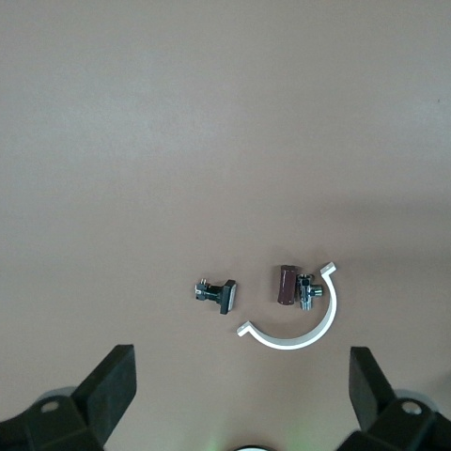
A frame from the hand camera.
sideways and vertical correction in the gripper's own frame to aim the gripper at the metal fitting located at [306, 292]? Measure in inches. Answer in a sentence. To center the metal fitting located at [306, 292] on the tool axis, the gripper moves 3.1in to the right and 3.2in down.
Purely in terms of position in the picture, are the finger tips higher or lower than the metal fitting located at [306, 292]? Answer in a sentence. In the picture, the finger tips appear lower than the metal fitting located at [306, 292].
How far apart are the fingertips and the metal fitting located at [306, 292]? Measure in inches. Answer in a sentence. The distance separating the metal fitting located at [306, 292] from the fingertips is 17.6in.
